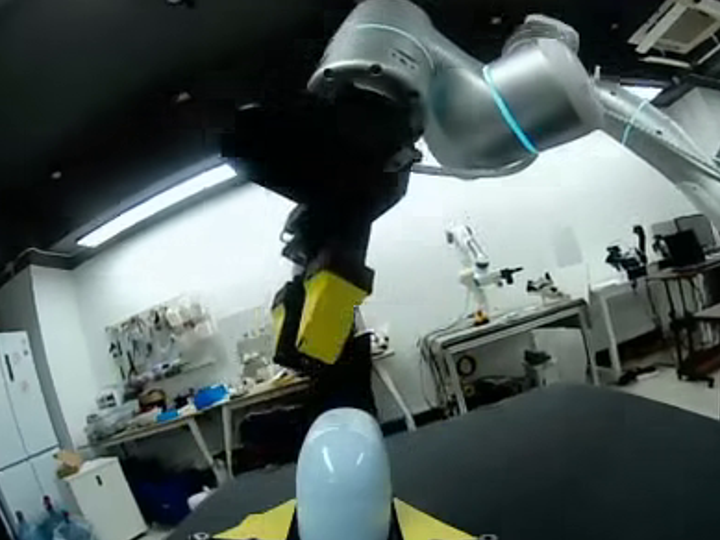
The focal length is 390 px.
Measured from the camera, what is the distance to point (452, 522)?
29.3 centimetres

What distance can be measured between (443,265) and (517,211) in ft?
2.698

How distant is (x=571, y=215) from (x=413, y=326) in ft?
5.673

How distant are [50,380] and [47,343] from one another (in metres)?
0.356

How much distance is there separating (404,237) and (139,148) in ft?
8.118

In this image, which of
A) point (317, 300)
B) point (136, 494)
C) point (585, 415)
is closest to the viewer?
point (317, 300)

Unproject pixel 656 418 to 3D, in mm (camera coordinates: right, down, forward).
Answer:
(350, 150, 336)

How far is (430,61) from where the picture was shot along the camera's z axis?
303mm

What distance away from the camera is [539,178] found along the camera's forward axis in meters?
3.165

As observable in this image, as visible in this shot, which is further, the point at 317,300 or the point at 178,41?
the point at 178,41

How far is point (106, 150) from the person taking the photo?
9.755 ft

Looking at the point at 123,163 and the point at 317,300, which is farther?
the point at 123,163

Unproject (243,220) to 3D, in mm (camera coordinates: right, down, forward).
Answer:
(-1012, -459, 3335)

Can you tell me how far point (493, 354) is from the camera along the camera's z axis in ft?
9.551

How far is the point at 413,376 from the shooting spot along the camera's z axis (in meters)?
2.964

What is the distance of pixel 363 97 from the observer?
9.59 inches

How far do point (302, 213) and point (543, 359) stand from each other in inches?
110.70

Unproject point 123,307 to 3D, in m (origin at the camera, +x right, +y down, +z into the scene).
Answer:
(-2.282, 0.260, 3.281)

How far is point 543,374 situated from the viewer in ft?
8.401

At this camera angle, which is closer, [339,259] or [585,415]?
[339,259]

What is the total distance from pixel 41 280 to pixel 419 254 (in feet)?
11.677

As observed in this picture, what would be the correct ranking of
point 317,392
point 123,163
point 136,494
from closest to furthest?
1. point 317,392
2. point 136,494
3. point 123,163

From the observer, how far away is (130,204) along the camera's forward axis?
9.723ft
